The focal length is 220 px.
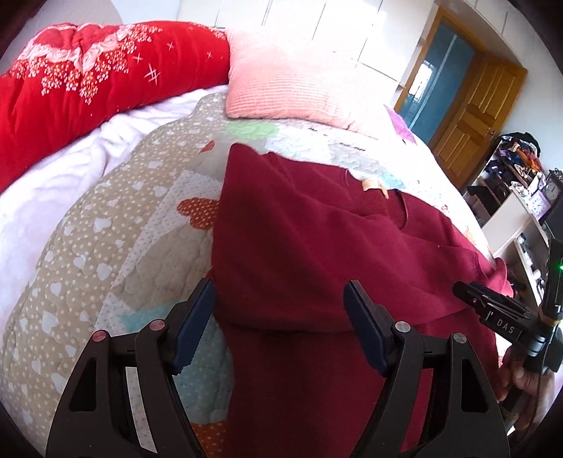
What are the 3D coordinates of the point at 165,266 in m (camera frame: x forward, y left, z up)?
(0.147, 0.085, -0.026)

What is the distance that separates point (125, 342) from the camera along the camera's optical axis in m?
0.063

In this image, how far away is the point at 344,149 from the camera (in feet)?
1.146

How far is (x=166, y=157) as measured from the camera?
0.221 metres

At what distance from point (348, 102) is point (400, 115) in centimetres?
274.0

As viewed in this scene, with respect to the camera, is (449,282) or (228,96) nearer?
(449,282)

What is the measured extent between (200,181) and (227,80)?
1.430 feet

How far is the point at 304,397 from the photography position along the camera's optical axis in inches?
4.03

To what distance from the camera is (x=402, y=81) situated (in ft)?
5.449

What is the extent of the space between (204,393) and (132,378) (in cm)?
4.7

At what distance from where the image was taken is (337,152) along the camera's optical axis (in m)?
0.332

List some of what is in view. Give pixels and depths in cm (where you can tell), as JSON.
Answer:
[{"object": "patchwork quilt", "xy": [105, 229], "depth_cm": 14.3}, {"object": "red floral duvet", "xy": [88, 84]}, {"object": "wooden door", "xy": [472, 116]}, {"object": "dark red garment", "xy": [316, 246], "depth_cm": 16.6}, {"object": "tan neck label", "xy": [375, 184], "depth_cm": 29.5}, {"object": "pink pillow", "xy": [291, 84], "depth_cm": 31.0}]

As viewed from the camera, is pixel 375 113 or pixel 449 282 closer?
pixel 449 282

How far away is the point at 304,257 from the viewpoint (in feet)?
0.488

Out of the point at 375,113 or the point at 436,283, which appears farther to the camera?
the point at 375,113

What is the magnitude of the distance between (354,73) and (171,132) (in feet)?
1.337

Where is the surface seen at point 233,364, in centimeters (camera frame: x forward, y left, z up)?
(11.2, 2.7, -8.1)

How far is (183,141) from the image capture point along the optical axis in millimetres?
251
